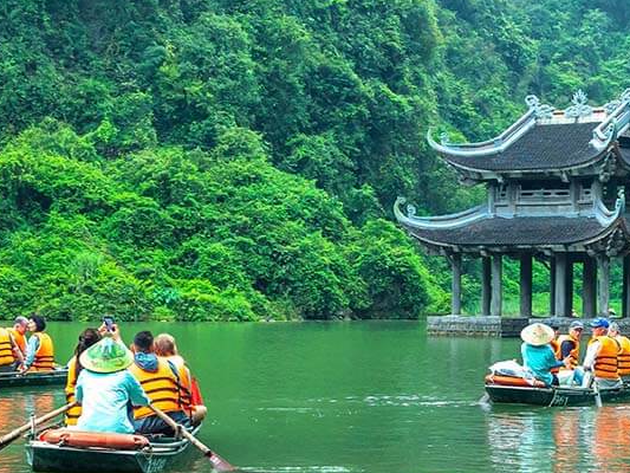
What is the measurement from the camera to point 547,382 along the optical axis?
66.9 feet

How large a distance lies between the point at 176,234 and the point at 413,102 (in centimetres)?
1667

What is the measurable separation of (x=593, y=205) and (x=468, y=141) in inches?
1244

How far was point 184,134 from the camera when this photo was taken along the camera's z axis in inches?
2345

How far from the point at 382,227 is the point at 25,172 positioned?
14907mm

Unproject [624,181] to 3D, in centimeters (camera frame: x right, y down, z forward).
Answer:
(942, -167, 4377)

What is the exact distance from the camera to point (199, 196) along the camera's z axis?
181 feet

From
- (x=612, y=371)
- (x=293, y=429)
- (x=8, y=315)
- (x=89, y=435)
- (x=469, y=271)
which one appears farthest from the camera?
(x=469, y=271)

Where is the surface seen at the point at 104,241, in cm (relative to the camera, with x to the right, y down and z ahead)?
(-762, 19, 5241)

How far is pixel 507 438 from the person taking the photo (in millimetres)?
17029

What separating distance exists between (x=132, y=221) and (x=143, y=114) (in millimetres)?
6991

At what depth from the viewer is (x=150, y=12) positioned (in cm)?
6278

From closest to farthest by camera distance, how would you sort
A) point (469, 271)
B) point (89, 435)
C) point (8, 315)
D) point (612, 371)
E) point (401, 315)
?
1. point (89, 435)
2. point (612, 371)
3. point (8, 315)
4. point (401, 315)
5. point (469, 271)

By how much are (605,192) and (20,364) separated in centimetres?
2496

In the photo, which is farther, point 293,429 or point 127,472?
point 293,429

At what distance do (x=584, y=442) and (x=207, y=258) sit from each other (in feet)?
120

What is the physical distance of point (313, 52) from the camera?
64.6m

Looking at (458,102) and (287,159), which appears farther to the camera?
(458,102)

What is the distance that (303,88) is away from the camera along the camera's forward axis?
6350cm

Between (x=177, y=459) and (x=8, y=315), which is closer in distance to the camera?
(x=177, y=459)

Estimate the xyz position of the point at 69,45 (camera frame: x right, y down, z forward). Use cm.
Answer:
(-1041, -808, 6132)

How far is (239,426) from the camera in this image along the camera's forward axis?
17.9 metres

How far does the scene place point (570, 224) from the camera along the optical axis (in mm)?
42794
